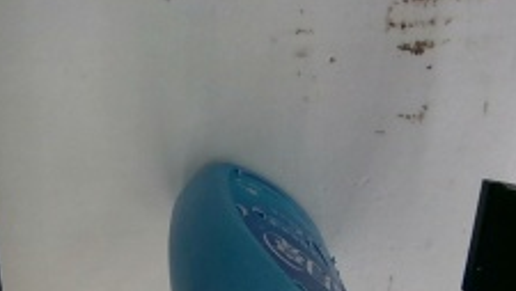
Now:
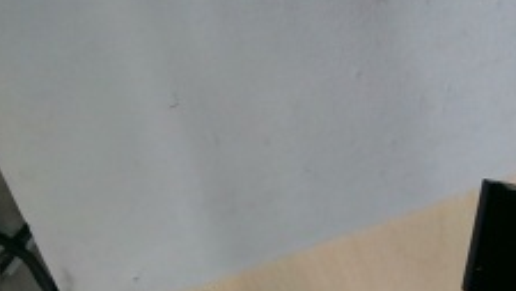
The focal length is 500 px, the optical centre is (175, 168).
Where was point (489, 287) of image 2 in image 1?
on the gripper
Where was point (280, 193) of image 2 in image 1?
out of view
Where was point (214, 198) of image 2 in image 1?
out of view
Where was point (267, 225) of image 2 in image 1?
out of view
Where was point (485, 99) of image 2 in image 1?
out of view
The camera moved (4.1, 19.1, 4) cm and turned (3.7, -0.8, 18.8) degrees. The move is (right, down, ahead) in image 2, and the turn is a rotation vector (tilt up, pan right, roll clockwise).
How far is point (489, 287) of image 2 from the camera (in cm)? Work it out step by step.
Same point in image 1: it moves with the camera, so can't triangulate
Depth by eye ~ 9.2 cm
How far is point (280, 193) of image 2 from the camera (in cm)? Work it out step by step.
Same point in image 1: out of view, so can't triangulate
Depth by eye ~ 27.5 cm
